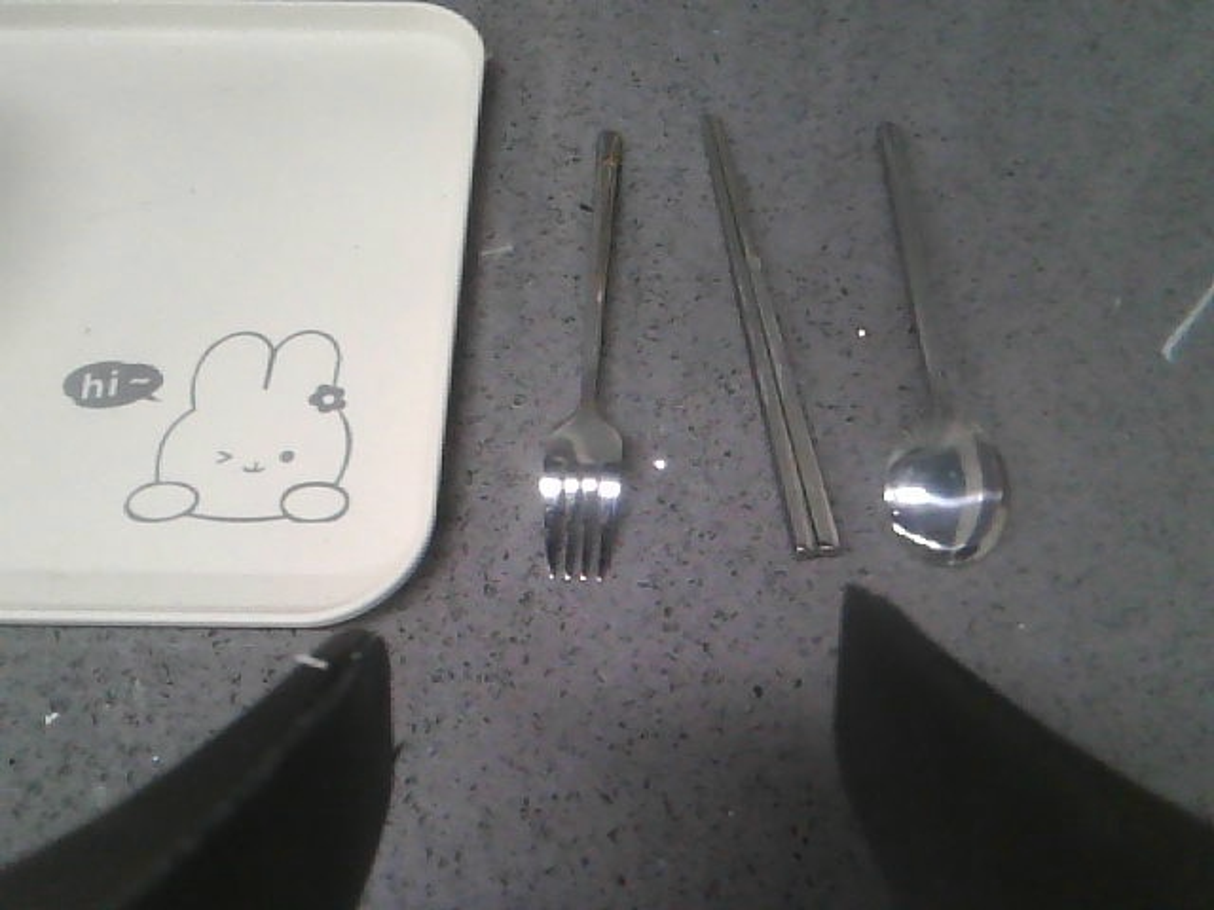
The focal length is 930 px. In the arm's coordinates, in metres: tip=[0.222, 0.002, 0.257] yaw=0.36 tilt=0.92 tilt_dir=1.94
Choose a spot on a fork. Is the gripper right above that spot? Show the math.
Fork: pixel (583, 450)
Going straight down, the gripper lands at: (629, 861)
Offset right in the picture: about -0.012 m
Offset up in the picture: about 0.119 m
Picture right, in the arm's axes = (cos(yaw), sin(yaw)) = (cos(0.36), sin(0.36)) = (0.936, 0.352)
Picture up, in the arm's axes = (-sin(yaw), cos(yaw)) = (-0.352, 0.936)
Move = offset right * picture right + offset up * picture up = -0.012 * (0.936, 0.352) + 0.119 * (-0.352, 0.936) = (-0.053, 0.107) m
Target = tip + move = (0.222, 0.002) + (-0.053, 0.107) = (0.169, 0.109) m
Length of the move = sqrt((-0.053)^2 + 0.107^2) = 0.119 m
Lined up (within 0.02 m)? 0.119 >= 0.02, so no
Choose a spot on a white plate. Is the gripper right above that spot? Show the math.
White plate: pixel (234, 179)
Going straight down, the gripper lands at: (629, 861)
Offset right in the picture: about -0.144 m
Offset up in the picture: about 0.236 m
Picture right, in the arm's axes = (cos(yaw), sin(yaw)) = (cos(0.36), sin(0.36)) = (0.936, 0.352)
Picture up, in the arm's axes = (-sin(yaw), cos(yaw)) = (-0.352, 0.936)
Move = offset right * picture right + offset up * picture up = -0.144 * (0.936, 0.352) + 0.236 * (-0.352, 0.936) = (-0.218, 0.170) m
Target = tip + move = (0.222, 0.002) + (-0.218, 0.170) = (0.004, 0.172) m
Length of the move = sqrt((-0.218)^2 + 0.170^2) = 0.276 m
Lined up (within 0.02 m)? 0.276 >= 0.02, so no
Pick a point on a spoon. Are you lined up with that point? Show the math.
Spoon: pixel (945, 478)
Going straight down, the gripper lands at: (629, 861)
Offset right in the picture: about 0.102 m
Offset up in the picture: about 0.108 m
Picture right, in the arm's axes = (cos(yaw), sin(yaw)) = (cos(0.36), sin(0.36)) = (0.936, 0.352)
Picture up, in the arm's axes = (-sin(yaw), cos(yaw)) = (-0.352, 0.936)
Move = offset right * picture right + offset up * picture up = 0.102 * (0.936, 0.352) + 0.108 * (-0.352, 0.936) = (0.057, 0.137) m
Target = tip + move = (0.222, 0.002) + (0.057, 0.137) = (0.279, 0.139) m
Length of the move = sqrt(0.057^2 + 0.137^2) = 0.148 m
Lined up (within 0.02 m)? 0.148 >= 0.02, so no
